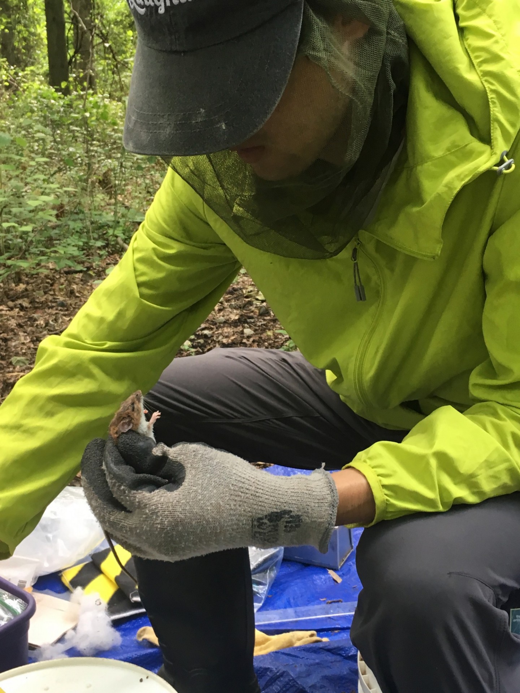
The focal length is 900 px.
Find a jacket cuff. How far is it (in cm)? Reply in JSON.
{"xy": [374, 491], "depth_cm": 74.7}
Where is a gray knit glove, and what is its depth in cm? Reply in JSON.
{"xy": [200, 500], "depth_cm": 73.2}
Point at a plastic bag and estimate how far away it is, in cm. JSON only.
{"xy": [263, 571], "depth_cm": 111.1}
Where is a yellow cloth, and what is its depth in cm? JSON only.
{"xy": [259, 640], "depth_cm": 101.1}
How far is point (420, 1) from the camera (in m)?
0.770
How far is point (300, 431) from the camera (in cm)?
100.3
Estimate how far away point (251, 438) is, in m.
1.006
